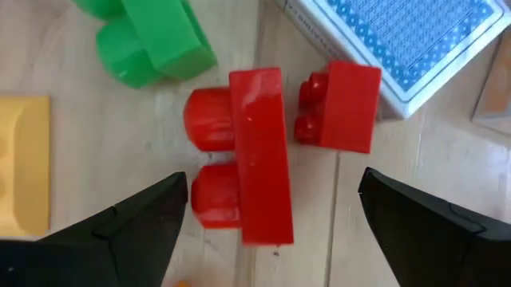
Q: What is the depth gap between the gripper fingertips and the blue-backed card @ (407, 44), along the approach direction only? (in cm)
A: 1.7 cm
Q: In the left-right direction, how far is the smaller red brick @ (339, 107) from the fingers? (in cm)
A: Right 2.0 cm
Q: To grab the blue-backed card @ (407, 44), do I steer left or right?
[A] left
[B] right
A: B
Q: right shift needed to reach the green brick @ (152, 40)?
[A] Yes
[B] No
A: B
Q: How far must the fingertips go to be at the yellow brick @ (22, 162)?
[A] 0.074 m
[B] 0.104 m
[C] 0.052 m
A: B
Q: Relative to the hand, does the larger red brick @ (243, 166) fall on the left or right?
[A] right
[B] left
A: B
